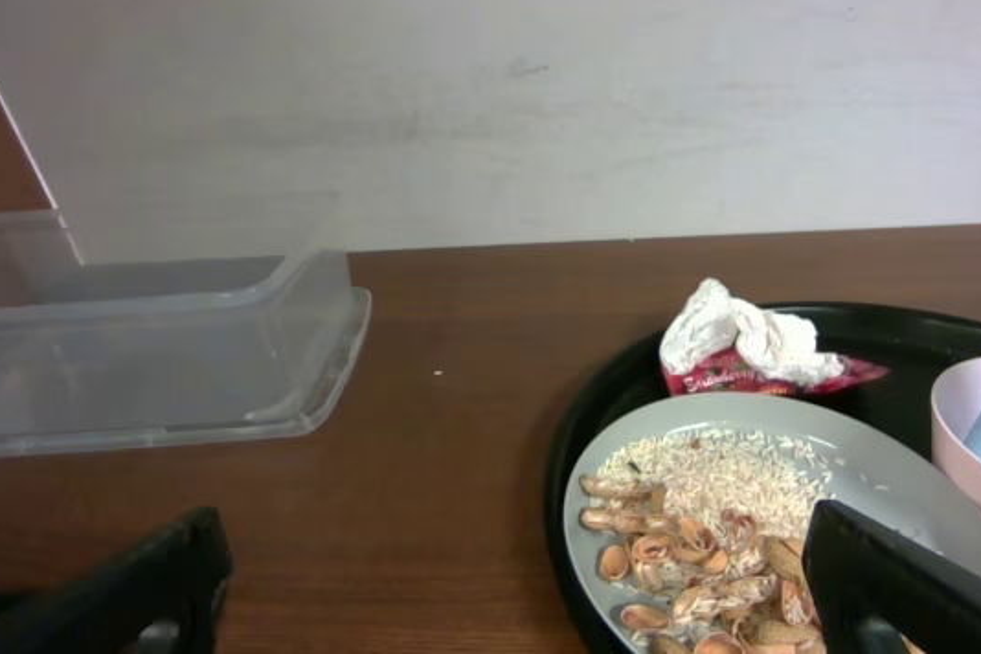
sideways offset of the plate @ (888, 473) from fingertips: 7.5 inches right
end effector tip to the tub @ (136, 342) distance: 13.9 inches
remaining stroke from the fingertips to the plate @ (888, 473): 6.7 inches
